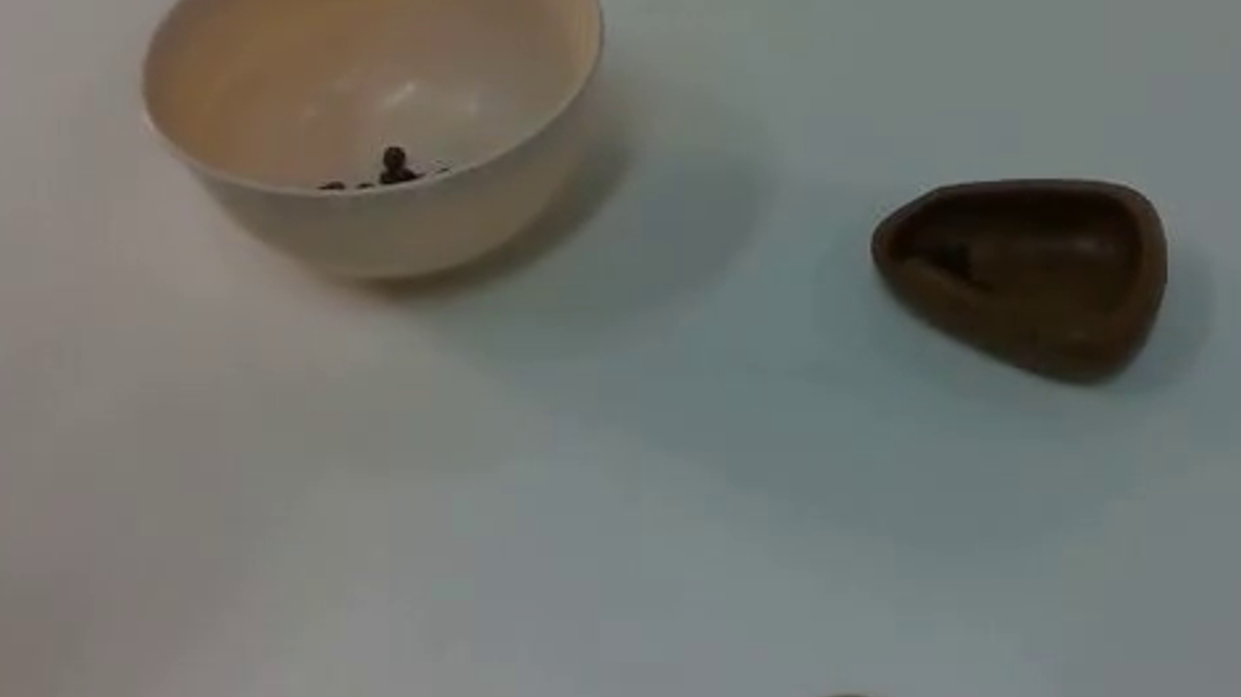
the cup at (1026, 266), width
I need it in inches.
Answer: ~3.5 in.
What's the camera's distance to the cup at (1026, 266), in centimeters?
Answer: ~52.4 cm.
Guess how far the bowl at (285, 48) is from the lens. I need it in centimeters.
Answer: ~56.4 cm.
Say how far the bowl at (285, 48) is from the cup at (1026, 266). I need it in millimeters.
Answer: ~269 mm.
